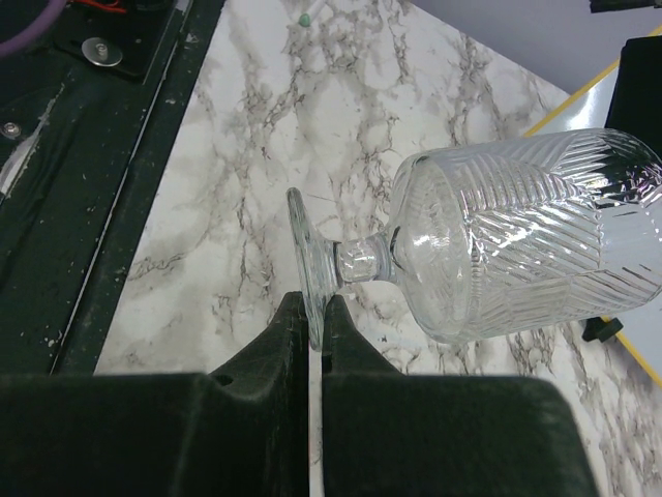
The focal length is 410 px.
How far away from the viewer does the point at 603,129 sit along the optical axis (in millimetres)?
135

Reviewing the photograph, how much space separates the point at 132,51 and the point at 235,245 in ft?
0.650

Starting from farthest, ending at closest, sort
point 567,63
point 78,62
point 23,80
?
point 567,63
point 78,62
point 23,80

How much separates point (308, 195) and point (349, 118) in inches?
4.74

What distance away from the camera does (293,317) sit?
116mm

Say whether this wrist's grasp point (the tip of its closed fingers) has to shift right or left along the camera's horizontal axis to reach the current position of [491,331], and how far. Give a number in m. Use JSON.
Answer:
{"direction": "right", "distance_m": 0.055}

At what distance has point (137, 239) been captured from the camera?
0.976 feet

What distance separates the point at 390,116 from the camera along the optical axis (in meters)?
0.476

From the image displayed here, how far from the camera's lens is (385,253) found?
0.137 meters

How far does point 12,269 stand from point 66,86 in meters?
0.154

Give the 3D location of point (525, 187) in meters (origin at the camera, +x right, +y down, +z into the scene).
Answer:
(0.056, -0.019, 0.118)

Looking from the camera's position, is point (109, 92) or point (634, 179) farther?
point (109, 92)

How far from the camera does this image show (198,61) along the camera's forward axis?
15.31 inches

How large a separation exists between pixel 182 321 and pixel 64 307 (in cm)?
7.4

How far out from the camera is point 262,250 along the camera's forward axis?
33.7 cm

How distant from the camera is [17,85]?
0.979 feet

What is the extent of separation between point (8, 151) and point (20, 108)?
0.126ft

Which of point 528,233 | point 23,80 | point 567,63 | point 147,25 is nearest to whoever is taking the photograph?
point 528,233

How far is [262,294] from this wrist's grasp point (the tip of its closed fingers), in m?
0.181

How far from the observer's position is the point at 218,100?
378mm

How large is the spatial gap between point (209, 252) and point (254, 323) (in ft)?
0.217

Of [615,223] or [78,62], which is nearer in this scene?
[615,223]

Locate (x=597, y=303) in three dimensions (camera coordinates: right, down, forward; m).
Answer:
(0.083, 0.016, 0.126)

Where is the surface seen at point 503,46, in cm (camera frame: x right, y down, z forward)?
(29.2, -35.5, 69.4)

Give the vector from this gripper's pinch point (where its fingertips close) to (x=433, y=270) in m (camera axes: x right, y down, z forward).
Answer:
(0.036, -0.014, -0.027)

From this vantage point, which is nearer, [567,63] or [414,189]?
[414,189]

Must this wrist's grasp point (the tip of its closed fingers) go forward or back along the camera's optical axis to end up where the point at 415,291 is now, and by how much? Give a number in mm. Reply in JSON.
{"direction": "back", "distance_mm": 19}
